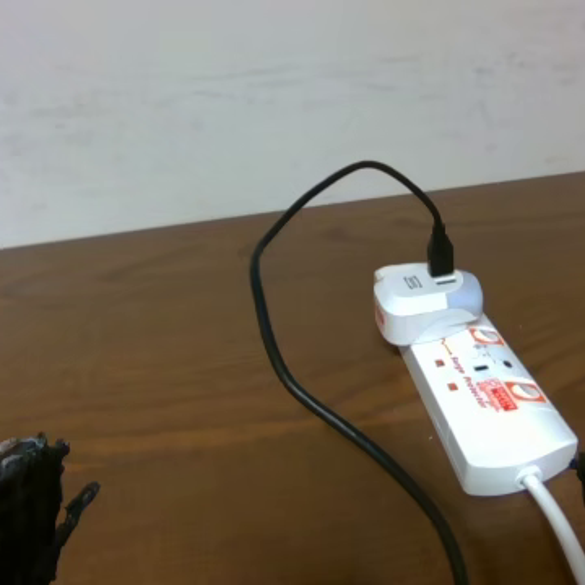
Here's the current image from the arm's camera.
TCP lateral offset to the white adapter at 426,299: right 7 cm
the socket at 491,400 separation from fingertips: 23 cm
the white adapter at 426,299 approach depth from the gripper tips: 24 cm
